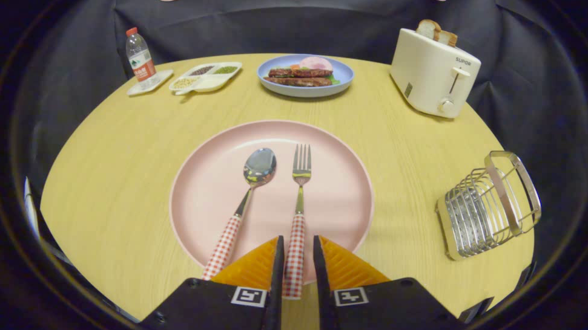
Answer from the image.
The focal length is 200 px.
The extra depth of the spot at pixel <278, 46> over the spot at pixel <300, 274> is 17.5 in.
The depth at the spot at pixel <165, 77> is 15.8 in.
The z-distance from the camera to the spot at pixel <447, 105> is 10.4 in.
The spot at pixel <171, 134> appears at a camera distance of 10.7 in.
The z-distance from the camera to the spot at pixel <363, 134> is 10.8 in.
The spot at pixel <364, 147> lies at roughly 10.0 in from the camera.
From the spot at pixel <447, 105> to the spot at pixel <363, 134> it is 7.8 in.
